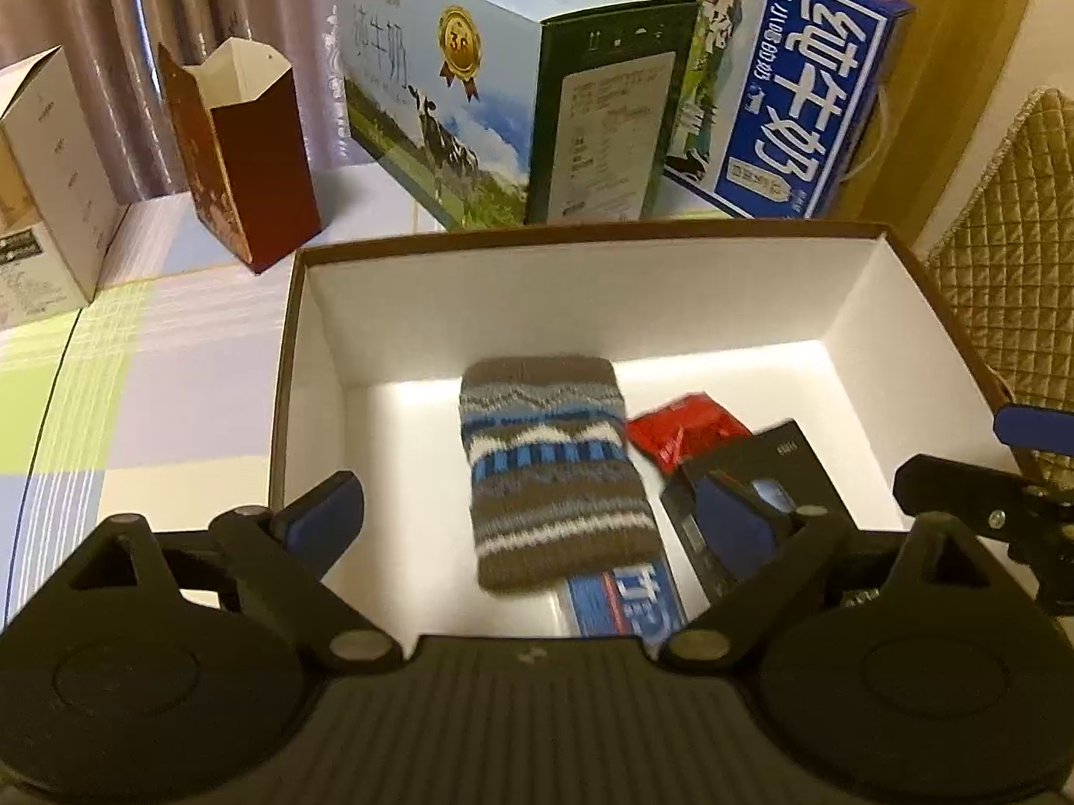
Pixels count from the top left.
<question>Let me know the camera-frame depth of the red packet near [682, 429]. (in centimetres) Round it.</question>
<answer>31 centimetres</answer>
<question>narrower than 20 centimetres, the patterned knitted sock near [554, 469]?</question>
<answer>Yes</answer>
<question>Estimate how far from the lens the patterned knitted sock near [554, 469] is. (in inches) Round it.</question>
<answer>11 inches</answer>
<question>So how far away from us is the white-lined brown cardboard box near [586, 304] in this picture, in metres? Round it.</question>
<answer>0.32 metres</answer>
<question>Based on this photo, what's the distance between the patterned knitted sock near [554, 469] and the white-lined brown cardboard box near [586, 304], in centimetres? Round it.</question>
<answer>10 centimetres</answer>
